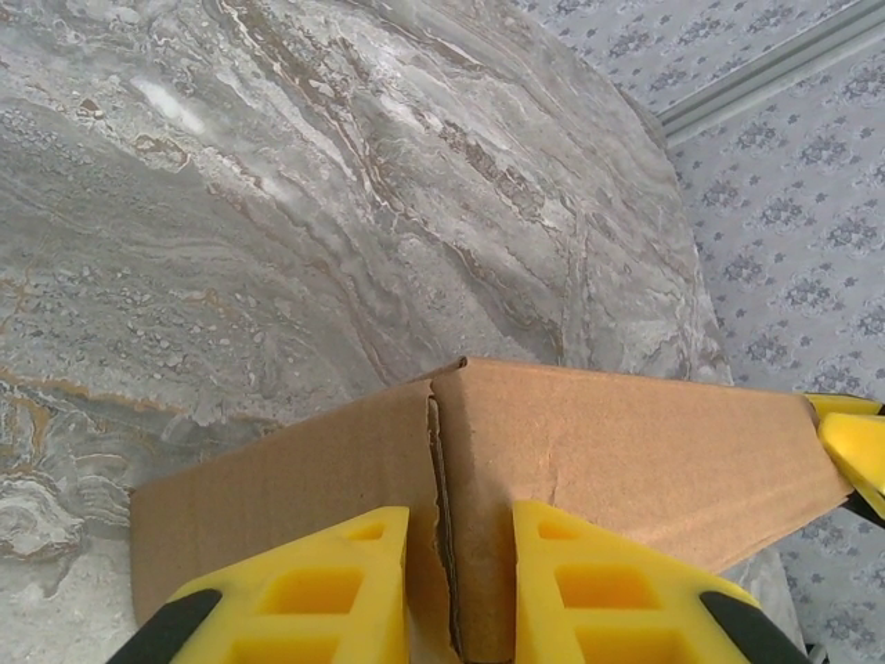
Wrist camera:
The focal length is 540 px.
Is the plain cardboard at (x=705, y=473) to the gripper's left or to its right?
Right, that's it.
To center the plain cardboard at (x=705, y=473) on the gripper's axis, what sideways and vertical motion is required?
You'd move 7.2 centimeters to the right and 3.2 centimeters down.
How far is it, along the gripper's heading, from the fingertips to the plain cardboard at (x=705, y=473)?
The plain cardboard at (x=705, y=473) is 5.5 centimeters ahead.
